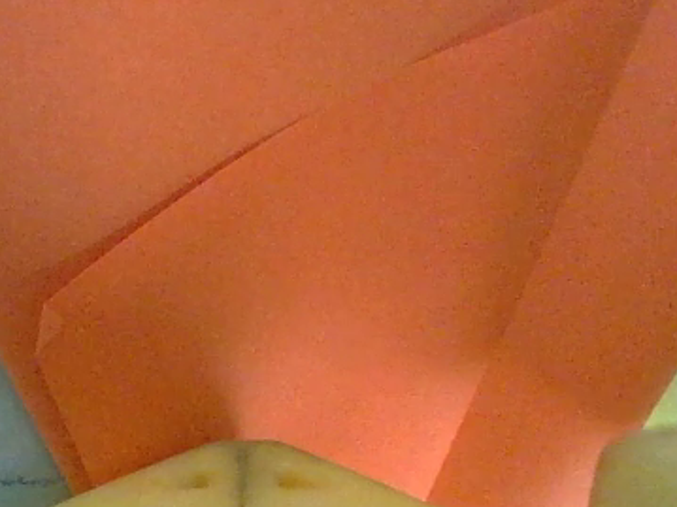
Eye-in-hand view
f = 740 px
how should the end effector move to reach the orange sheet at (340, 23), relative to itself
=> 0.01 m to the right, 0.05 m up and 0.02 m forward, relative to the hand.
